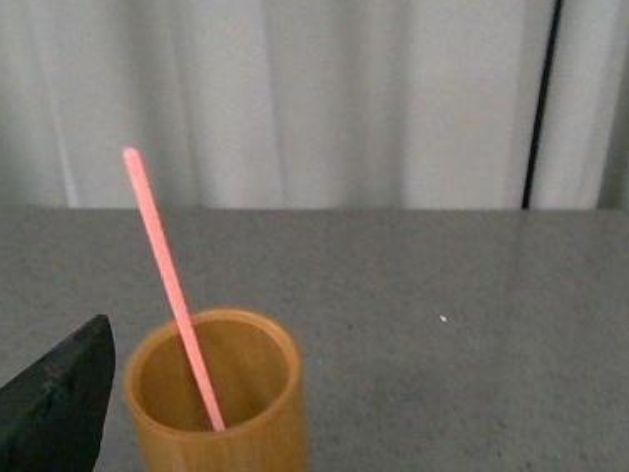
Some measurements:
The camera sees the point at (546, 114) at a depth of 23.1 inches.
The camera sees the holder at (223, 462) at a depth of 10.6 inches.
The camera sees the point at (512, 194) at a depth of 24.8 inches.
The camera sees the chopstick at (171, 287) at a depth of 12.2 inches.
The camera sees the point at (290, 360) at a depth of 11.6 inches.
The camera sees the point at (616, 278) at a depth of 21.6 inches.
